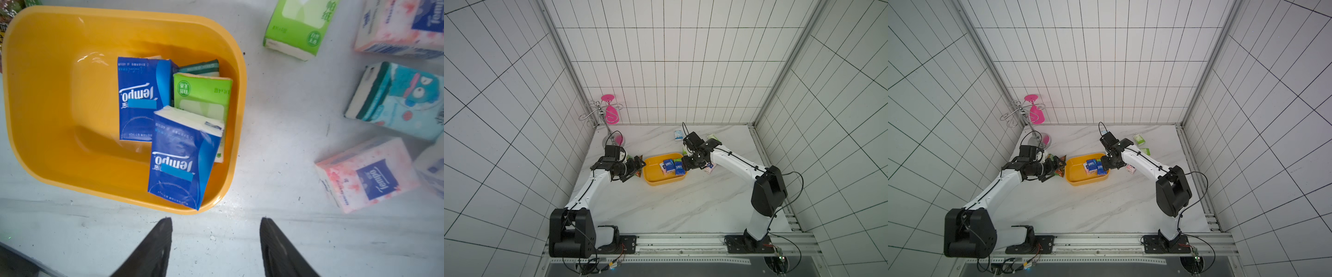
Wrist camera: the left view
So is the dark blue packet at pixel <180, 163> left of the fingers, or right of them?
left
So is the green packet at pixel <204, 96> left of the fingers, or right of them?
left
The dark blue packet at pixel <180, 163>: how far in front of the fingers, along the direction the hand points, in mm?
42 mm
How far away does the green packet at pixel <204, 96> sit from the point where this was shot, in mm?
135 mm
